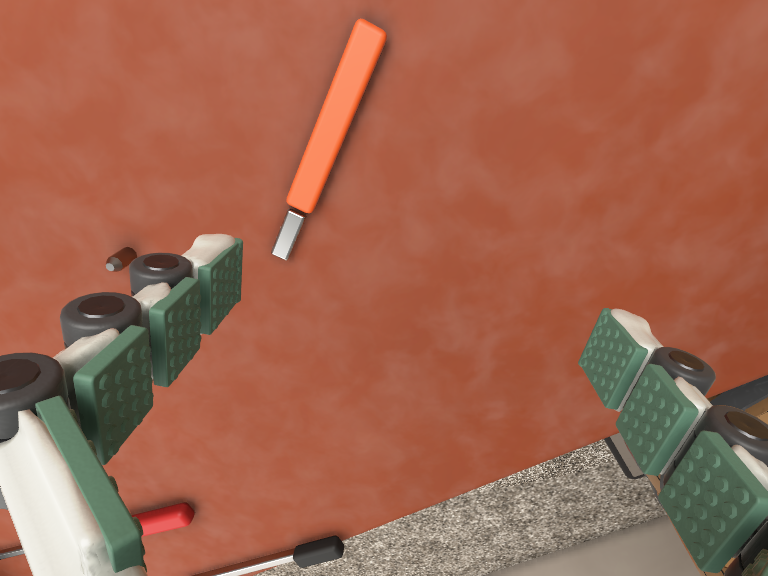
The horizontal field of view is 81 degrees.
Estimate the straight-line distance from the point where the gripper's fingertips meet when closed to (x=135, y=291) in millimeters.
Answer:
82

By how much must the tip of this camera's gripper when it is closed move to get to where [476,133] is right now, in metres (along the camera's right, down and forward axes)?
(0.067, -0.135, 0.232)

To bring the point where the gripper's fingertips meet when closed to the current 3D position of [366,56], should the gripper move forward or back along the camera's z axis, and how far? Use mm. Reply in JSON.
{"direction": "forward", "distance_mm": 198}

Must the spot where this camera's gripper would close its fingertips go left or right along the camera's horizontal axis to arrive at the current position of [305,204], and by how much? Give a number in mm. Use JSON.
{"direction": "left", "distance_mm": 81}

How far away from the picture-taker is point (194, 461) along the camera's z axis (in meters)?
0.573

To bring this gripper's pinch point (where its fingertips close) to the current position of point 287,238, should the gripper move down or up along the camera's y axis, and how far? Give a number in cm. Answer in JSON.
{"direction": "up", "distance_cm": 5.1}

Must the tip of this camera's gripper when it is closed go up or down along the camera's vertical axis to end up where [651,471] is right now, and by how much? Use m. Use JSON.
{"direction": "down", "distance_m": 0.041}

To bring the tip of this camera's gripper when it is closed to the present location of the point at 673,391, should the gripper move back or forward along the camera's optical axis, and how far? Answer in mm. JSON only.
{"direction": "back", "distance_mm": 41}

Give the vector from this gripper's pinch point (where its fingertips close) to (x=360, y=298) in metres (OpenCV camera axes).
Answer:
(-0.035, 0.006, 0.307)

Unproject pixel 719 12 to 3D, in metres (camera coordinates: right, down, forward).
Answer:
(0.248, -0.203, 0.334)

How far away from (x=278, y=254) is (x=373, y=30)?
0.680 ft

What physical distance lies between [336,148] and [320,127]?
21 millimetres

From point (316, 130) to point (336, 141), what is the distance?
18 millimetres

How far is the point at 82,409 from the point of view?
0.269ft

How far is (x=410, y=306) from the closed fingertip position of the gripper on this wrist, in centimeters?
30.9

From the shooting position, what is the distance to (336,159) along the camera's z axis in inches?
15.62

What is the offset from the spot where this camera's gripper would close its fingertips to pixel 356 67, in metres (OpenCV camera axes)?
(-0.032, -0.176, 0.202)

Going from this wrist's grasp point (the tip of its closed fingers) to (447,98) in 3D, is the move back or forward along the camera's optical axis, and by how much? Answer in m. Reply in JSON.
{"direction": "forward", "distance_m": 0.221}

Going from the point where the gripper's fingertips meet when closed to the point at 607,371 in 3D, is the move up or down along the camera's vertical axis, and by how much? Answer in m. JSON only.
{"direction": "down", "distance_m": 0.020}

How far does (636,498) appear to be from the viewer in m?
1.617
